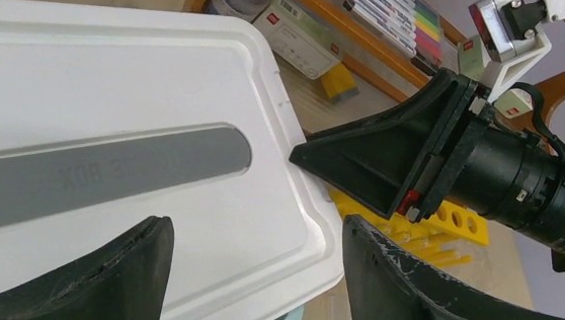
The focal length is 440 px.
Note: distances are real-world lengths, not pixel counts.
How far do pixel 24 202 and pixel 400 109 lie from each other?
215 mm

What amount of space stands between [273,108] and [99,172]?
5.20 inches

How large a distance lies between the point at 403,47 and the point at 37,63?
350 millimetres

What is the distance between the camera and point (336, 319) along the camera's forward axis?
19.39 inches

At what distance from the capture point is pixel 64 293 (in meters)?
0.08

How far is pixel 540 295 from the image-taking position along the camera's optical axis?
78.6 cm

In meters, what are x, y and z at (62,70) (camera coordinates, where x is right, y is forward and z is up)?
(-0.119, 0.232, 0.048)

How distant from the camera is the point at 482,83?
262mm

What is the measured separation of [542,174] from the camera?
0.26 meters

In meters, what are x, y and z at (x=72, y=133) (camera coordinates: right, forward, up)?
(-0.108, 0.221, 0.014)

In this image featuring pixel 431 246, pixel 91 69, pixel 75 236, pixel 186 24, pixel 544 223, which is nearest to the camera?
pixel 75 236

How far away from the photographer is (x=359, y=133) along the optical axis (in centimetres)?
28.0

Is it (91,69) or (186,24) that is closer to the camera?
(91,69)

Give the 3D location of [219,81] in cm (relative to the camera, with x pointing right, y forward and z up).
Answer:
(-4.3, 29.6, 5.3)

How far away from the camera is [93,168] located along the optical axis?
0.724 ft

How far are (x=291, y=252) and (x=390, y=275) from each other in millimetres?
194

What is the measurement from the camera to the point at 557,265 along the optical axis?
0.29m

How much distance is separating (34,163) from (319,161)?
169 mm

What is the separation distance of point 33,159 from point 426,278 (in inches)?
7.43

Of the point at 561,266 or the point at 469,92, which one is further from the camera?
the point at 561,266

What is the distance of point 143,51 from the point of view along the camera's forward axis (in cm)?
26.9

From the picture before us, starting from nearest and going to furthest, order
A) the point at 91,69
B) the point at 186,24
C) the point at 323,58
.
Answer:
the point at 91,69
the point at 186,24
the point at 323,58

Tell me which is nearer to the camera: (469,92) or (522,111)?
(469,92)
